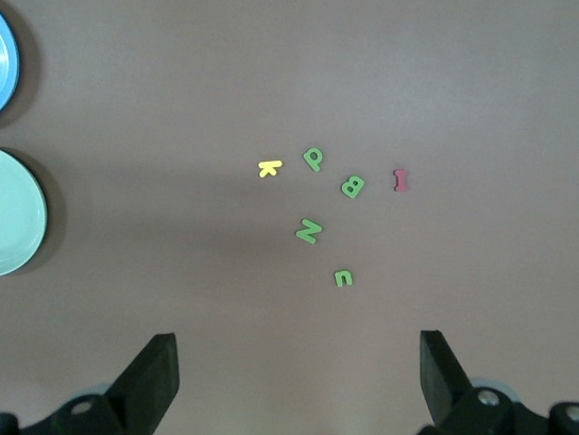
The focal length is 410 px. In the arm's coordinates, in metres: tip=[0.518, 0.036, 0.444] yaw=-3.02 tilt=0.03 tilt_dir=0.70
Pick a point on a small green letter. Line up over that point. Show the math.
Small green letter: at (314, 154)
Going straight down, the gripper lands at: (324, 188)
Offset right in the image ≈ -0.014 m
Offset up in the image ≈ 0.049 m
Image right, in the arm's axes = (cos(yaw), sin(yaw)) = (cos(-3.02), sin(-3.02)) = (-0.993, -0.121)
Image up, in the arm's axes = (-sin(yaw), cos(yaw)) = (0.121, -0.993)
Move = offset right × image right + offset up × image up = -0.014 × (-0.993, -0.121) + 0.049 × (0.121, -0.993) = (0.020, -0.047) m
New position = tip + move = (0.518, 0.036) + (0.020, -0.047) = (0.538, -0.011) m
Distance to move = √(0.020² + (-0.047)²) = 0.051 m
Lined up to begin with (within 0.02 m)? 0.051 ≥ 0.02, so no
